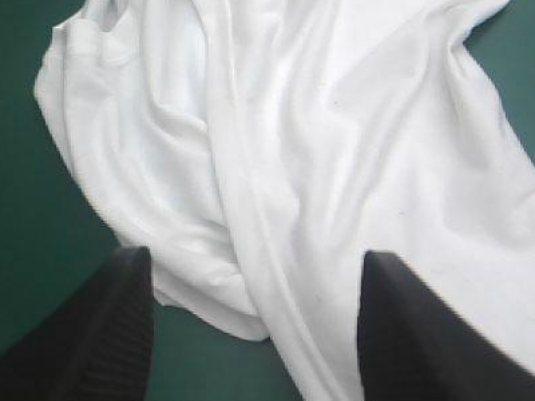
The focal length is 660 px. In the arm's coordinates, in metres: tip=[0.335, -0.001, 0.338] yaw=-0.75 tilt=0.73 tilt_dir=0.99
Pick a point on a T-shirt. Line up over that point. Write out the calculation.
T-shirt: at (328, 35)
Spot straight below the gripper: (310, 342)
Offset right in the image ≈ 0.013 m
Offset up in the image ≈ 0.183 m
Image right, in the arm's axes = (cos(yaw), sin(yaw)) = (cos(-0.75), sin(-0.75)) = (0.732, -0.682)
Image up, in the arm's axes = (-sin(yaw), cos(yaw)) = (0.682, 0.732)
Move = offset right × image right + offset up × image up = 0.013 × (0.732, -0.682) + 0.183 × (0.682, 0.732) = (0.134, 0.125) m
New position = tip + move = (0.335, -0.001) + (0.134, 0.125) = (0.469, 0.124) m
Distance to move = √(0.134² + 0.125²) = 0.183 m
Lined up to begin with (within 0.02 m)? 0.183 ≥ 0.02, so no
